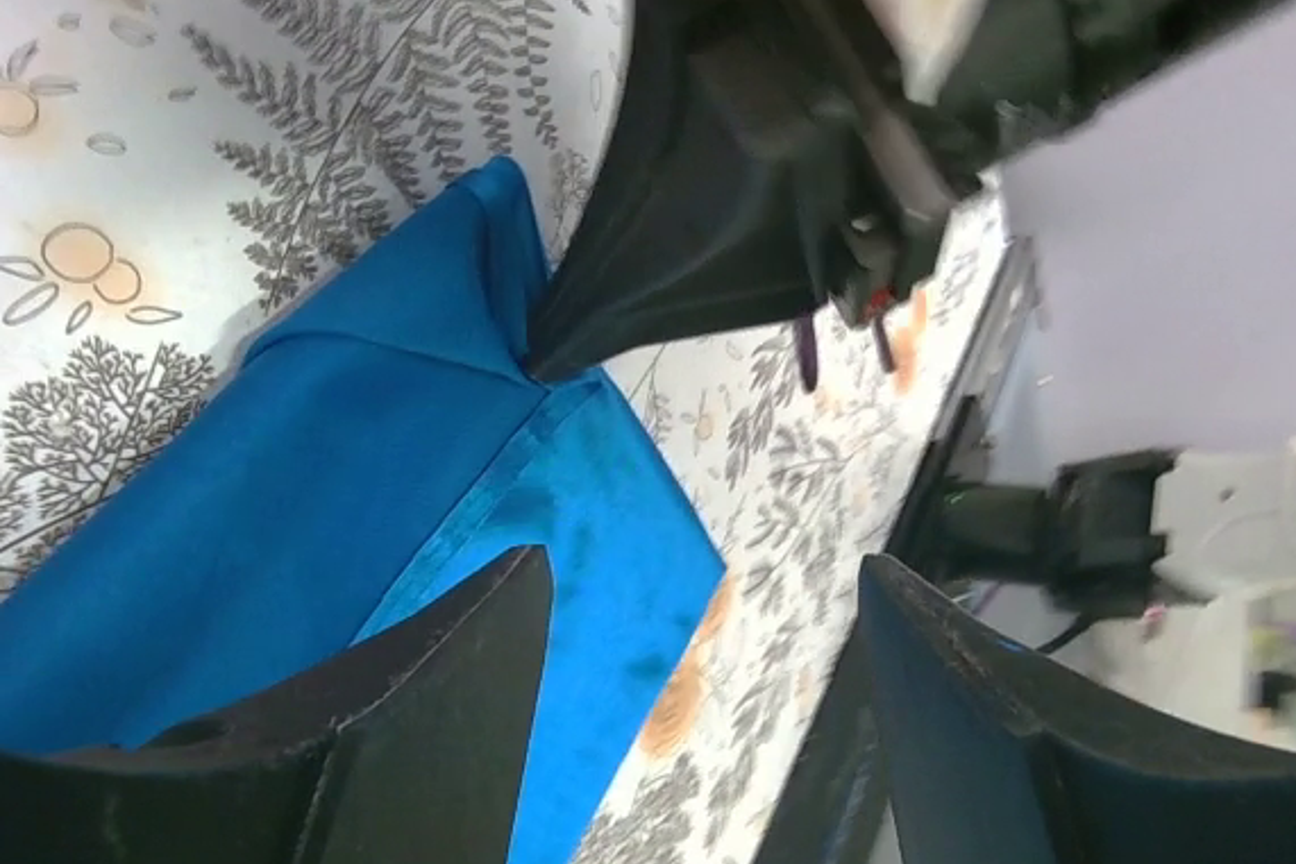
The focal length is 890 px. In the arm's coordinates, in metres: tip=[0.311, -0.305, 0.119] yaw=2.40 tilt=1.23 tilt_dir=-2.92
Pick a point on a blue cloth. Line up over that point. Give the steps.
Blue cloth: at (380, 452)
Spot straight below the gripper: (364, 544)
Error right in the image: about 0.002 m
Error up in the image: about 0.021 m
Image right, in the arm's axes = (cos(yaw), sin(yaw)) = (cos(2.40), sin(2.40)) = (-0.737, 0.675)
Image up, in the arm's axes = (-sin(yaw), cos(yaw)) = (-0.675, -0.737)
Move = error right * image right + error up * image up = 0.002 * (-0.737, 0.675) + 0.021 * (-0.675, -0.737) = (-0.016, -0.014) m
New position = tip + move = (0.311, -0.305) + (-0.016, -0.014) = (0.295, -0.319) m
Length of the move = sqrt((-0.016)^2 + (-0.014)^2) = 0.021 m
Lined up before moving (within 0.02 m)? 0.021 >= 0.02, so no
